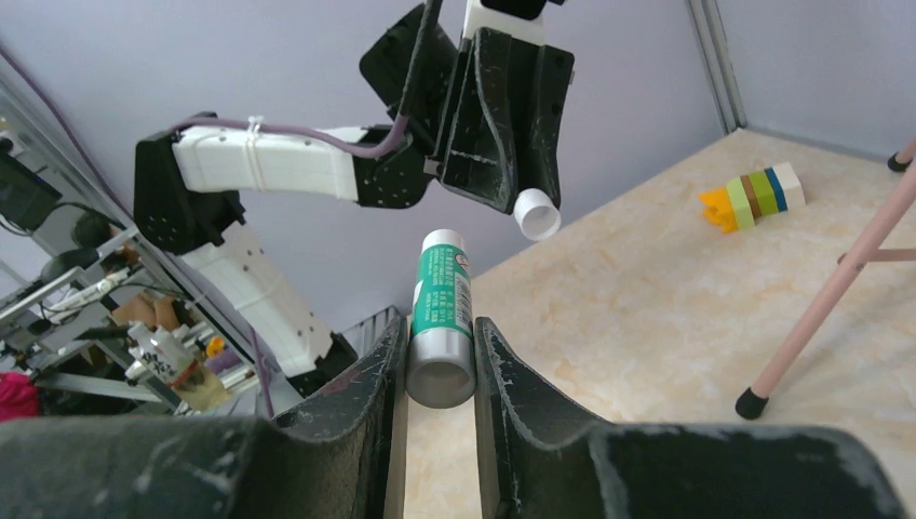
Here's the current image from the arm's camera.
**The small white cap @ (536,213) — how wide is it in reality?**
1.9 cm

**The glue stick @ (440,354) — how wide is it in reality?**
1.8 cm

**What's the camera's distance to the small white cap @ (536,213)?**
22.9 cm

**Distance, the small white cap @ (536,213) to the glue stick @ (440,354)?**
12.7 cm

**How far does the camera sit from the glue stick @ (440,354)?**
12.0 cm

